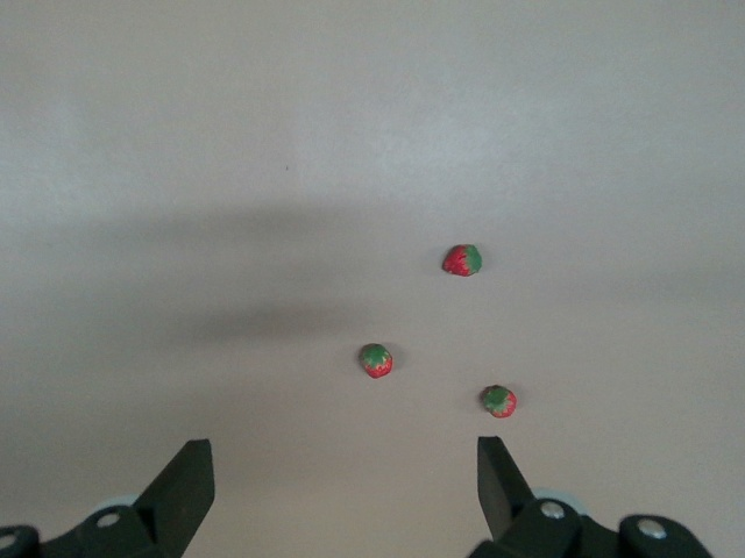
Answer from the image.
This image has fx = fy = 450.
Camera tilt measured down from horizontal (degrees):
77
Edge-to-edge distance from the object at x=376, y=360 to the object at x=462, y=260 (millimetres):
101
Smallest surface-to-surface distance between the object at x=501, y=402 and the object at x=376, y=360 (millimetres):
108
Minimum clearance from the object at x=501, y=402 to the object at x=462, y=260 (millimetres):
128
